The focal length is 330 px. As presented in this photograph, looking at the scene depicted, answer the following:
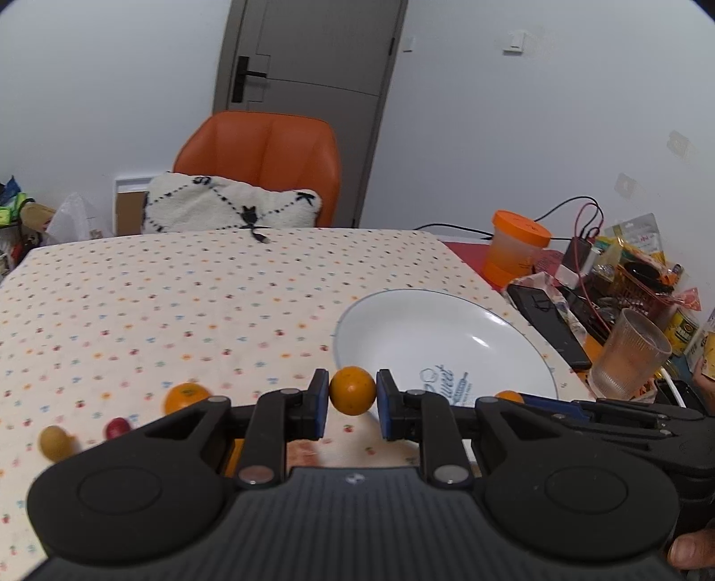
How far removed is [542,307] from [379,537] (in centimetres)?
47.3

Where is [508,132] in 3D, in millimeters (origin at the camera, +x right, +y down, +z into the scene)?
(515, -561, 940)

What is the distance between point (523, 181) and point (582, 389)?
839 mm

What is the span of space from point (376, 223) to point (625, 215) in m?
1.32

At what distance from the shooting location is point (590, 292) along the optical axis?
0.59 metres

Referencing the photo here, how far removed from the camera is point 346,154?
5.573 ft

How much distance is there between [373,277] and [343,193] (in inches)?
59.39

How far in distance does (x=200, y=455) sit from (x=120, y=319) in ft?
0.96

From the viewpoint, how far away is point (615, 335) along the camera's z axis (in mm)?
299

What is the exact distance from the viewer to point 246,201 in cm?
78.6

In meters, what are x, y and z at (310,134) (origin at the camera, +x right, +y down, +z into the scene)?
(-0.124, -0.451, 0.835)

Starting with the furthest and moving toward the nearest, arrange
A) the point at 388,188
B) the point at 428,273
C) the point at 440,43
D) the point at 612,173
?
the point at 388,188 > the point at 440,43 > the point at 612,173 > the point at 428,273

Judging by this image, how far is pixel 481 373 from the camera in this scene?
0.31 meters

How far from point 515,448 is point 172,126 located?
1.72 meters

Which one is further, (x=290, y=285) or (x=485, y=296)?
(x=485, y=296)

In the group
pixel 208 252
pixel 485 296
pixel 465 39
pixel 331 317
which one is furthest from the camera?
pixel 465 39

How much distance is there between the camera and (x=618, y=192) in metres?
0.63

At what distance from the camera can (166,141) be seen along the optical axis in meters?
1.28

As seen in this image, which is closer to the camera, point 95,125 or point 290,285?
point 290,285

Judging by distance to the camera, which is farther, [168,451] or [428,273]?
[428,273]

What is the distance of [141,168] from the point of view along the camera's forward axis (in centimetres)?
129.1

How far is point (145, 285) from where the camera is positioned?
0.33m

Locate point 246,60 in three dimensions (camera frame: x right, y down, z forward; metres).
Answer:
(-0.511, -1.116, 1.205)
